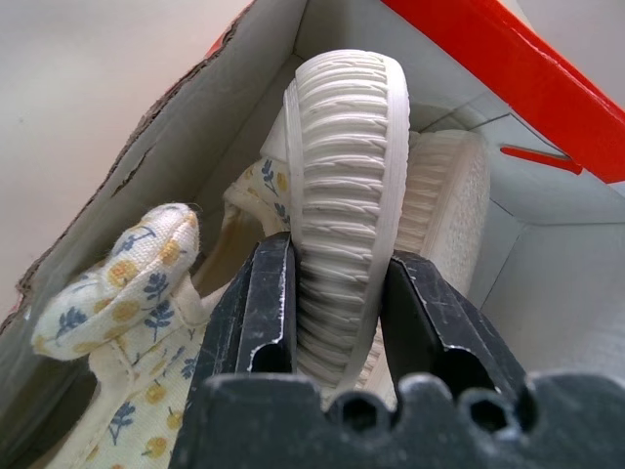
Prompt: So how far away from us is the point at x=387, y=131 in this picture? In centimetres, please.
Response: 8.1 centimeters

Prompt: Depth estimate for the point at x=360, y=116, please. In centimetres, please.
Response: 8.2 centimeters

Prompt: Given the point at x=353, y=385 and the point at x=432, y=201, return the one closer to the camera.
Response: the point at x=353, y=385

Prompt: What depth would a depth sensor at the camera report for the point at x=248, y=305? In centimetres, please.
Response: 6.6 centimeters

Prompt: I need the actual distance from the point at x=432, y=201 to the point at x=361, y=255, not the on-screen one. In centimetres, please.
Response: 7.3 centimeters

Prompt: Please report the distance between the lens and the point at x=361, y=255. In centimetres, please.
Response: 7.9 centimeters

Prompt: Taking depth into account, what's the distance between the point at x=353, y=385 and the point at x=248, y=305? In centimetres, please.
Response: 3.9 centimeters

